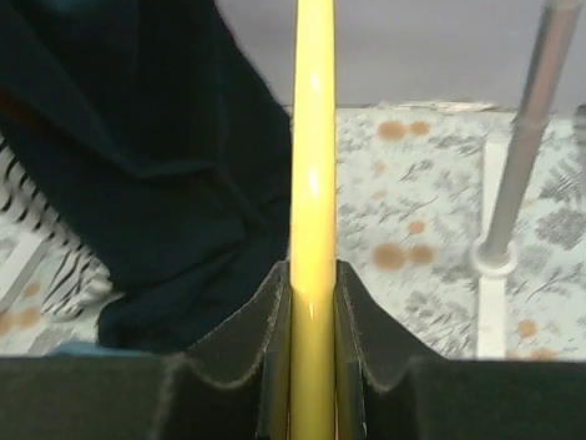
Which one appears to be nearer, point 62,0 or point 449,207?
point 62,0

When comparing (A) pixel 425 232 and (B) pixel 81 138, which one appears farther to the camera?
(A) pixel 425 232

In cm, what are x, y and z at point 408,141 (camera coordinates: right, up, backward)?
(16.4, 11.2, -68.6)

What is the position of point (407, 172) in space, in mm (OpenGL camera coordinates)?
(155, 65, -658)

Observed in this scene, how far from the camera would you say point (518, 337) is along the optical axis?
52.4cm

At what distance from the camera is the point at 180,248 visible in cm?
54.5

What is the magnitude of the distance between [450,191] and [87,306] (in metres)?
0.474

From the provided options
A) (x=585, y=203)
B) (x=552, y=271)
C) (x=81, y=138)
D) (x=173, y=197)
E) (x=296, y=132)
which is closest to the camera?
(x=296, y=132)

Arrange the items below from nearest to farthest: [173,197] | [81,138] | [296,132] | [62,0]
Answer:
[296,132] → [62,0] → [81,138] → [173,197]

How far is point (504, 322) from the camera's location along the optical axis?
518 mm

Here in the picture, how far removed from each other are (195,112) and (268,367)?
448 mm

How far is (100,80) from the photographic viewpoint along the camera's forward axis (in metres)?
0.390

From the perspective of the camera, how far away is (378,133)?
2.297 feet

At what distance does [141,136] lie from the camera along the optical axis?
46.5cm

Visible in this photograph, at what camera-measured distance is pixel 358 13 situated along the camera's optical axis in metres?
0.630

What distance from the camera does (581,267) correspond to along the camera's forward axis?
1.818 feet

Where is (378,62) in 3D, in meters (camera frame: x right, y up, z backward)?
(0.123, 0.225, -0.691)

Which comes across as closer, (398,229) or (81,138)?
(81,138)

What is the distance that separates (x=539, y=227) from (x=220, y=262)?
15.32 inches

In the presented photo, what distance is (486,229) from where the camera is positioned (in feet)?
1.881

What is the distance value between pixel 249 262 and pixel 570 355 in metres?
0.365

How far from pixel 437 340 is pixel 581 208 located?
0.842 feet

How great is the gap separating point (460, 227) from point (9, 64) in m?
0.496
